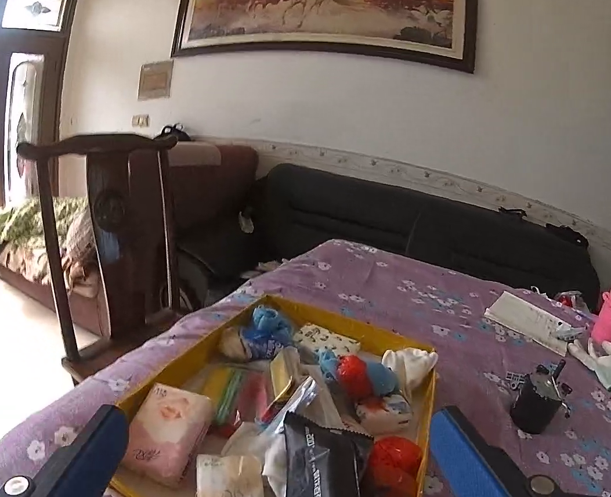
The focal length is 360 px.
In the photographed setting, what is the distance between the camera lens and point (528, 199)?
1.637 meters

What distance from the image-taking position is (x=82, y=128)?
256.8 centimetres

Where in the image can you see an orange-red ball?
(394, 459)

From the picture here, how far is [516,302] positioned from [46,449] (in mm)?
847

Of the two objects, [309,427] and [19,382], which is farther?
[19,382]

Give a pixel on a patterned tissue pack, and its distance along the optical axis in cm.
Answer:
[328, 338], 40.6 cm

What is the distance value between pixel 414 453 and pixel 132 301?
0.811 m

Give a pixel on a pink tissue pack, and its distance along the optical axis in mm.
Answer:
(165, 434), 219 mm

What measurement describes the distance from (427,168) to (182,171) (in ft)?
4.031

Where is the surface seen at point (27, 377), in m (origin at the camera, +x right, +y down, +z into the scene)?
(-1.206, 0.511, 1.126)

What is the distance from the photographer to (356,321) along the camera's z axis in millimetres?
432

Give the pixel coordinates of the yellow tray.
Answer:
(426,412)

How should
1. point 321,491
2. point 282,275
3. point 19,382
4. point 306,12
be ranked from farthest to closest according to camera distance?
point 306,12 → point 19,382 → point 282,275 → point 321,491

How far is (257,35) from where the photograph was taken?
6.297 feet

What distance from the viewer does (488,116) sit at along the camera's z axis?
1.630 meters

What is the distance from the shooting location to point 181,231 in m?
1.550

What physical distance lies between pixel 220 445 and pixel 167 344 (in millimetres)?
164

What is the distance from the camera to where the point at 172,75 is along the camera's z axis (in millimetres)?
2180

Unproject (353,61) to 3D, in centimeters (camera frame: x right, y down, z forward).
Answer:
(28.0, -105.6, 180.3)

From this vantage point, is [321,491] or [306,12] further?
[306,12]

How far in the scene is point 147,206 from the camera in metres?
1.298
